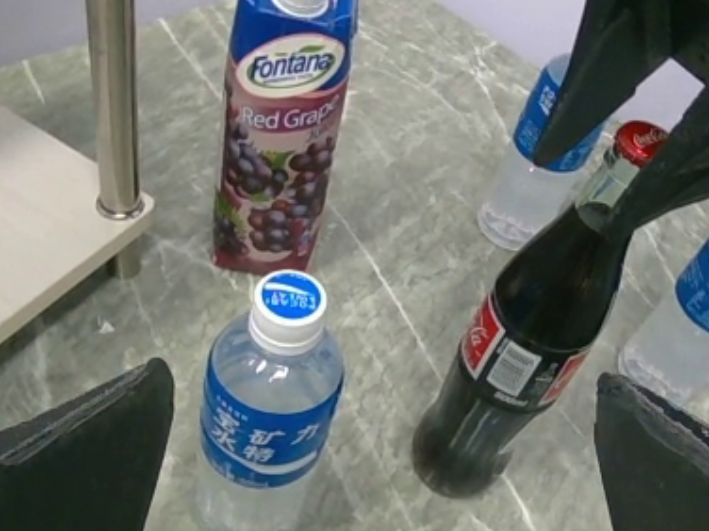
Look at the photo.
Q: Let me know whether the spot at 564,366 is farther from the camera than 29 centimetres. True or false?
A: true
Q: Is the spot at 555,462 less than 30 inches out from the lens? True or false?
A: true
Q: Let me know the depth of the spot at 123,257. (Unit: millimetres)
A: 541 millimetres
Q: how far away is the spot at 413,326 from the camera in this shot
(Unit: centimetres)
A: 57.7 centimetres
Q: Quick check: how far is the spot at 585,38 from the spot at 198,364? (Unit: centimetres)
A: 33.9 centimetres
